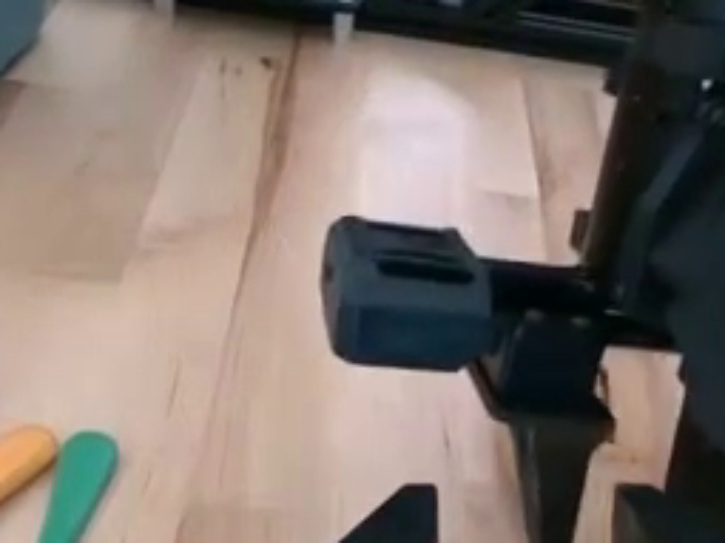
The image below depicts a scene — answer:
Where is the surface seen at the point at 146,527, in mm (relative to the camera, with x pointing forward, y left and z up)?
(293, 69, -82)

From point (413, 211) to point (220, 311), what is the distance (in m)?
0.118

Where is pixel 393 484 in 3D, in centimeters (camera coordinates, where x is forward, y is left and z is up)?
(31.7, -1.1, -7.5)

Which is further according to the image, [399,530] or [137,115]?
[137,115]

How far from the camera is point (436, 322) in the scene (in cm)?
19.8

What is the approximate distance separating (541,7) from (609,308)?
451 millimetres

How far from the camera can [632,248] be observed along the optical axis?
204 mm

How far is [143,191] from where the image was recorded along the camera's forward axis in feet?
1.432

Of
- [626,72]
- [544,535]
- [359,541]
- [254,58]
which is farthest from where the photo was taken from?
[254,58]

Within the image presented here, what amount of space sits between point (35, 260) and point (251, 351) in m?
0.101

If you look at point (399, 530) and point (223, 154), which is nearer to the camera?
point (399, 530)

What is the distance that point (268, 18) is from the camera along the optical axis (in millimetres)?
594

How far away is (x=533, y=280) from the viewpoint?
0.718ft

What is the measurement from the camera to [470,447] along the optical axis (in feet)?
1.095

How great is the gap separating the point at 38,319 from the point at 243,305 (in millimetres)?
78

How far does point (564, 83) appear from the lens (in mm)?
580

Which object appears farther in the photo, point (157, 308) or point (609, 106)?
point (609, 106)

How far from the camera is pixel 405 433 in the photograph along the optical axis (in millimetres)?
336

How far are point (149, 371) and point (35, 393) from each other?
0.040 metres

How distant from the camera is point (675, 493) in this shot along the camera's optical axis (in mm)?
254

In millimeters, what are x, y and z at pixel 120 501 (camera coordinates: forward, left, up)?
(300, 78, -75)

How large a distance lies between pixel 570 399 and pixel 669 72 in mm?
78

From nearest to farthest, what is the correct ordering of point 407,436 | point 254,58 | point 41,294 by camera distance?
point 407,436 < point 41,294 < point 254,58
